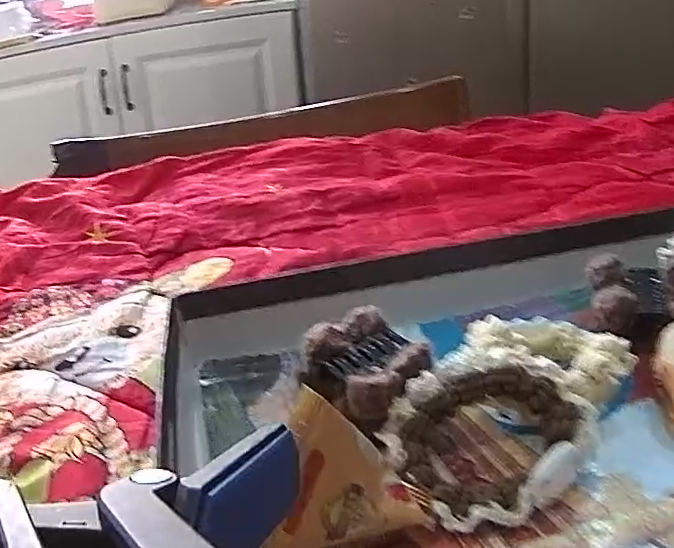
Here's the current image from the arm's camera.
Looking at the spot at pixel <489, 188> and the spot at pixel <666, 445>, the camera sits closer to the spot at pixel <666, 445>.
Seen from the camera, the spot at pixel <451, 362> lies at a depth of 27.2 cm.
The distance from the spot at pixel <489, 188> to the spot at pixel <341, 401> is 28.3 cm.
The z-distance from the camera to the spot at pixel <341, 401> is 28.3 cm.
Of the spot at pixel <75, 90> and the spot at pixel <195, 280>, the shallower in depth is the spot at pixel <195, 280>.
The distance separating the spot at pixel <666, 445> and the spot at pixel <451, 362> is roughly 8.9 cm.
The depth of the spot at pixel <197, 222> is 52.3 cm.
